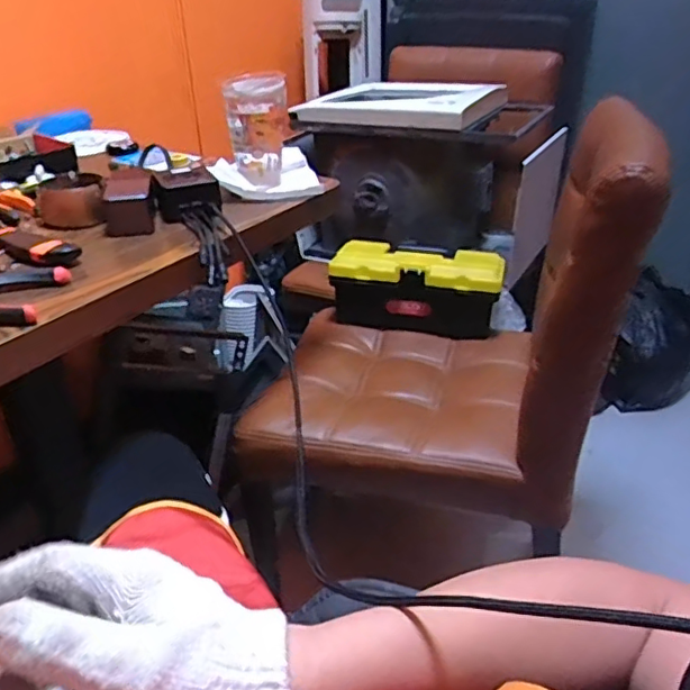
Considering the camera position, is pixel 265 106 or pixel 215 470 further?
pixel 215 470

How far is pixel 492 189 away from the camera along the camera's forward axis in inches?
52.77

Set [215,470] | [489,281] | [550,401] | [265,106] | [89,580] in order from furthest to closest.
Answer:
[215,470] → [489,281] → [265,106] → [550,401] → [89,580]

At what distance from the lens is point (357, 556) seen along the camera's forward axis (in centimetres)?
91.9

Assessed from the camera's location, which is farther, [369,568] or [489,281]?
[489,281]

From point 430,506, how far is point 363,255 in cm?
45.5

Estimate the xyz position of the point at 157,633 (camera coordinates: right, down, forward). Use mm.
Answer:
(-79, 122, 276)

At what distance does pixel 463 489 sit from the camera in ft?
2.864

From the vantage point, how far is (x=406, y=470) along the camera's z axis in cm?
88.7

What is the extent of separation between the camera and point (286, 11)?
5.930 feet

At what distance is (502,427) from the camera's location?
922mm

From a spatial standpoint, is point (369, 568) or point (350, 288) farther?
point (350, 288)

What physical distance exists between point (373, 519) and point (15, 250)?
1.868ft

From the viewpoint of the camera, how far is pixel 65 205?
80.0cm

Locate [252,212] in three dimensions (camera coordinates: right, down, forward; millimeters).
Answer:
(-126, -180, 887)

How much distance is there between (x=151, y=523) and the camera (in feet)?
2.102

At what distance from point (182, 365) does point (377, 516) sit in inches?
21.13

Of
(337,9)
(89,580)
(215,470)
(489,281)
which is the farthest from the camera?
(337,9)

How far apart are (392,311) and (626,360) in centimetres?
69.1

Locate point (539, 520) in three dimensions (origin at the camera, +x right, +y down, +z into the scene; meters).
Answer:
(0.256, 0.231, 0.852)

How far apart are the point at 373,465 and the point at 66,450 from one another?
49.9 cm

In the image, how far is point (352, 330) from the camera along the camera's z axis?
115.4 cm

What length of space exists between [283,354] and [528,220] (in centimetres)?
61.9
